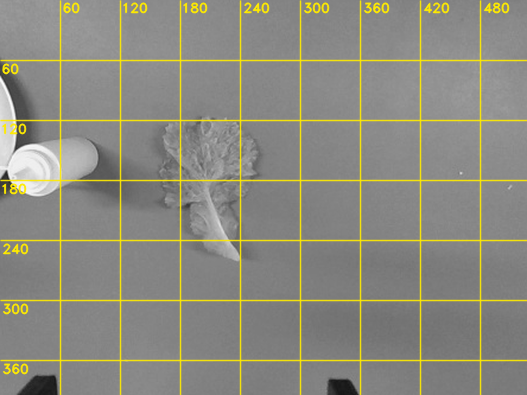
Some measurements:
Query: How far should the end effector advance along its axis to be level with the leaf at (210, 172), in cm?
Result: 38.4cm or so.
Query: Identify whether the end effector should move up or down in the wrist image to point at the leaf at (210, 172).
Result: Head up to aim at the leaf at (210, 172).
